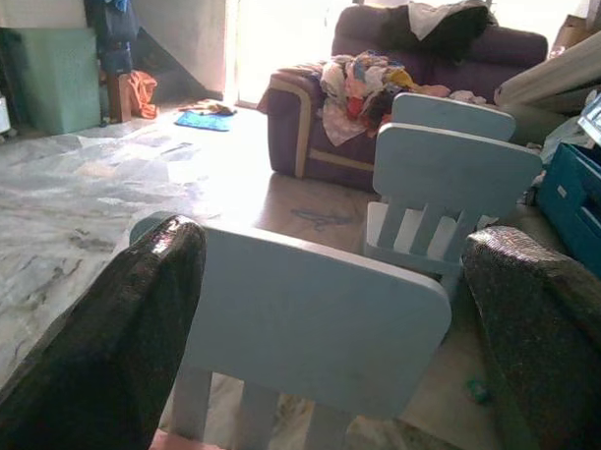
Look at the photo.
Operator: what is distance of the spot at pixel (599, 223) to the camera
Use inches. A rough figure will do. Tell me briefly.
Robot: The camera is separated from the spot at pixel (599, 223) by 31 inches.
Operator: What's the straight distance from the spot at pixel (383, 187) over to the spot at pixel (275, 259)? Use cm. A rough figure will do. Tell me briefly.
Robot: From the spot at pixel (383, 187) to the spot at pixel (275, 259) it is 60 centimetres.
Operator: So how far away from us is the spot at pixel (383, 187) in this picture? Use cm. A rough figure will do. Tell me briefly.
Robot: From where the picture was taken, the spot at pixel (383, 187) is about 96 centimetres away.
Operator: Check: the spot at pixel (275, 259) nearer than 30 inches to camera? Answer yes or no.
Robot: yes
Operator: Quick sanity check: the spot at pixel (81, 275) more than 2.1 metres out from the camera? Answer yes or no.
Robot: no
